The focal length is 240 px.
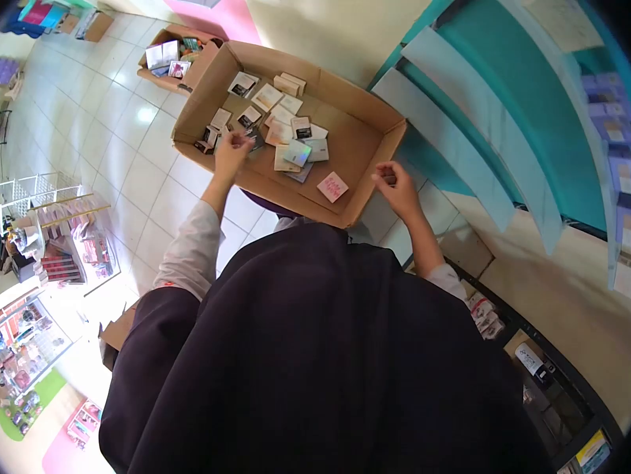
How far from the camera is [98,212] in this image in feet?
3.567

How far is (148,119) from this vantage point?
1061mm

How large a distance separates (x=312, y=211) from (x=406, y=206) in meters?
0.403

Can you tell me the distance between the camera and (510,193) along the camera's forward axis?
1.977 feet

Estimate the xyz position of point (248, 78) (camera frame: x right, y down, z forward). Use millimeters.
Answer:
(-204, -506, 631)

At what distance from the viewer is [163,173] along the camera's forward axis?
1151 millimetres

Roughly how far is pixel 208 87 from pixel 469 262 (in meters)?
1.652

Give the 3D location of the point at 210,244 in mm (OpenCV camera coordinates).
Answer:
(-170, 12, 369)

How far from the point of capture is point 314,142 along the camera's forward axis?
0.693 m

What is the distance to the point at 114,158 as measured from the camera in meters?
1.108

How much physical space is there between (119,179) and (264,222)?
1.034 m

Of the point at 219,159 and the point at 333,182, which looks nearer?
the point at 219,159

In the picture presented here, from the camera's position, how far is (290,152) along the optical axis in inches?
27.10

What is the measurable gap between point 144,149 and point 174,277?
4.226 feet

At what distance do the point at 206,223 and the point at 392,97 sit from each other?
52.7 centimetres

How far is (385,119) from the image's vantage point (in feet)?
1.997

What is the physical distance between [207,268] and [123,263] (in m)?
1.473

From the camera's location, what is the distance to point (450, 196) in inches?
49.22

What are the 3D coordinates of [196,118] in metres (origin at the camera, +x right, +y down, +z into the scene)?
(-0.352, -0.362, 0.606)
